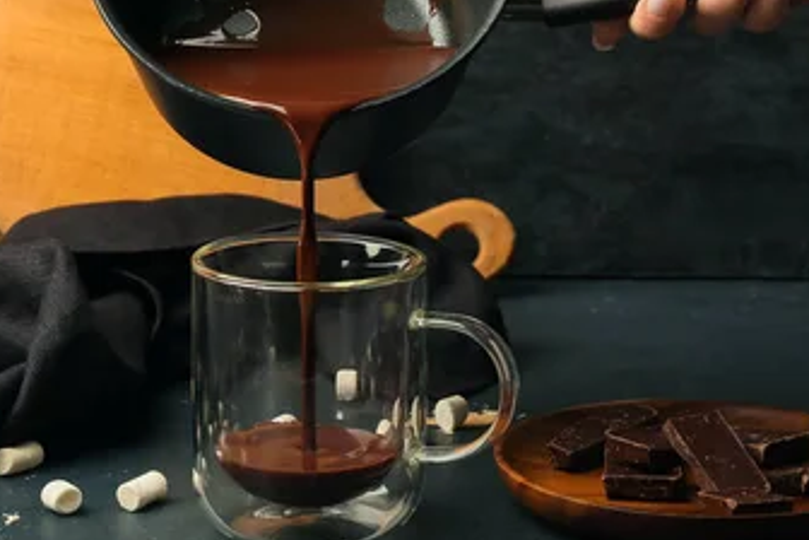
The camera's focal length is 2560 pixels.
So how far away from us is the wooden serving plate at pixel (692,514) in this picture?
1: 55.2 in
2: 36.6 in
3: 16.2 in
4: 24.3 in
2

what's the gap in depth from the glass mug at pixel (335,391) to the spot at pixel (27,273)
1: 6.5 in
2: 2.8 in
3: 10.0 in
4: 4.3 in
1

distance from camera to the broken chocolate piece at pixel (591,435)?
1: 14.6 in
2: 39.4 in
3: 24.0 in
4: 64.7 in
2

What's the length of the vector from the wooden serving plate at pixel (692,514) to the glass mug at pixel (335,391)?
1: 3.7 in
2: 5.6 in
2

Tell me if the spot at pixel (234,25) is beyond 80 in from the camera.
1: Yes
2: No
2

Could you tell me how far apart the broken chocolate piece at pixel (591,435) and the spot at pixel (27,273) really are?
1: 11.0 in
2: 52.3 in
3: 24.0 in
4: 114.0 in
1

